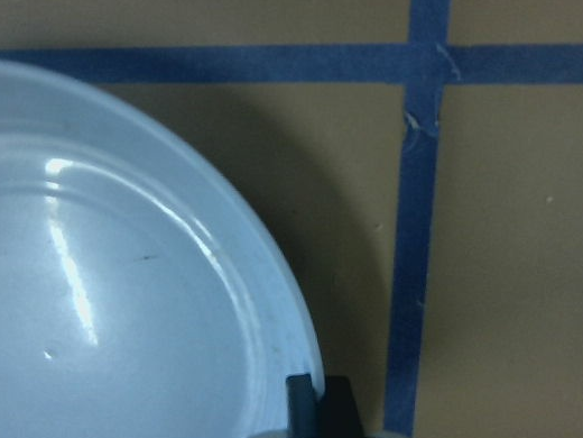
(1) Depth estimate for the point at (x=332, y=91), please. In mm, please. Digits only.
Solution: 143
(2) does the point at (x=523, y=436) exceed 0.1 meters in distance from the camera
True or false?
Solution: true
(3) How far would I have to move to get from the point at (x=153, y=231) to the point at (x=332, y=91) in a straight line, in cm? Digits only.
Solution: 7.0
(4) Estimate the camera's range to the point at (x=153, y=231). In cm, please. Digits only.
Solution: 16.3
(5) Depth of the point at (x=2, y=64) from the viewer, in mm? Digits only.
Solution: 146
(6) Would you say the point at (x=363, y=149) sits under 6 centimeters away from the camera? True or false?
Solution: false
